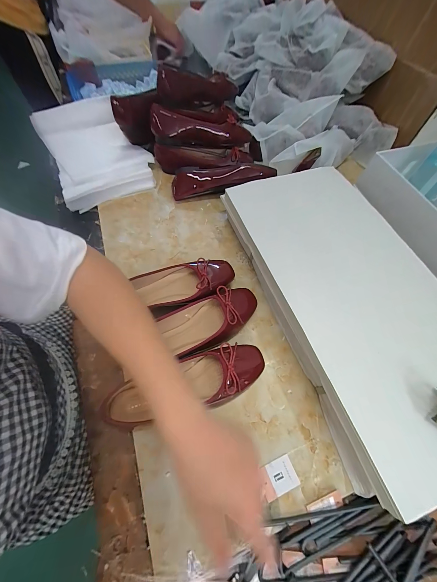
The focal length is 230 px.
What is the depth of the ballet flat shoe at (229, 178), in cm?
54.5
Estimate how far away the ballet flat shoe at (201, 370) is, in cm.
34.7
